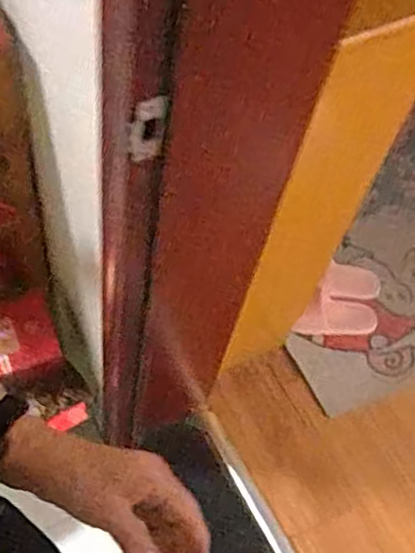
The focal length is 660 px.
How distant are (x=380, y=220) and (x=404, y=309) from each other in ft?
0.912

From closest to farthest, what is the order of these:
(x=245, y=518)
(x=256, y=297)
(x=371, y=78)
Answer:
(x=371, y=78) → (x=245, y=518) → (x=256, y=297)

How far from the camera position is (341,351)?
164.5 centimetres

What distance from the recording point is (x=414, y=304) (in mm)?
1736

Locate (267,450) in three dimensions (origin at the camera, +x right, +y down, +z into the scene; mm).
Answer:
(135, 392, 1469)

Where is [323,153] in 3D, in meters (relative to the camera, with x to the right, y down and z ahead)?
(0.208, -0.220, 1.297)

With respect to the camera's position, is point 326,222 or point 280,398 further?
point 280,398

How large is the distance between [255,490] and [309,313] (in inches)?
18.28

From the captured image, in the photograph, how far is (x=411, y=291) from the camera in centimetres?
174.9

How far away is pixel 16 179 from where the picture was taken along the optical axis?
1.042 metres

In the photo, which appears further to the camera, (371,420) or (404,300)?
(404,300)

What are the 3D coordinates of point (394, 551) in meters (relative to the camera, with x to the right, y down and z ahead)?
(0.396, 0.585, 1.394)

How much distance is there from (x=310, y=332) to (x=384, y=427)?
0.279m

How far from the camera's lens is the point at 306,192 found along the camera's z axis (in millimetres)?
1369

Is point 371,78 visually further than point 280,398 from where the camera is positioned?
No

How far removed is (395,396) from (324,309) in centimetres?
26.5

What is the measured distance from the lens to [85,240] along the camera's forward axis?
3.586 ft

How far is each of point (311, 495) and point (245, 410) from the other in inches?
9.23

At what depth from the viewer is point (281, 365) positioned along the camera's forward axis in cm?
158.9

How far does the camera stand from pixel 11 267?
4.049 feet

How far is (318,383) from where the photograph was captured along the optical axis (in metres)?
1.580

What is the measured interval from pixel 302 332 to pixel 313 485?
1.249 feet

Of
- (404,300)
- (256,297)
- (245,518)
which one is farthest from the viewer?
(404,300)
